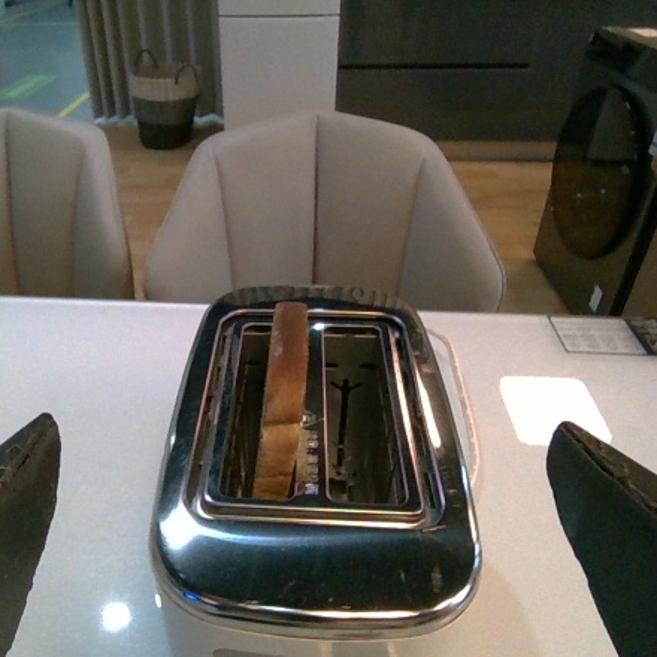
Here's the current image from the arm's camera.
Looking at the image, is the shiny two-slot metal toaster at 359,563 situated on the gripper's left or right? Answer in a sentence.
With the gripper as reference, the shiny two-slot metal toaster at 359,563 sits to the right.

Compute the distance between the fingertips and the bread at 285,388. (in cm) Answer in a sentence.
The straight-line distance between the gripper tips and the bread at 285,388 is 18.8 centimetres.

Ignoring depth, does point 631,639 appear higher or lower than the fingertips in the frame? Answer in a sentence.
Point 631,639 is lower in the frame.

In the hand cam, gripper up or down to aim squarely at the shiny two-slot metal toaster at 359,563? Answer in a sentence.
In image space, the end effector points at the shiny two-slot metal toaster at 359,563 after moving down.

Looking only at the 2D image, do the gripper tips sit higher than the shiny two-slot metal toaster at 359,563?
Yes.

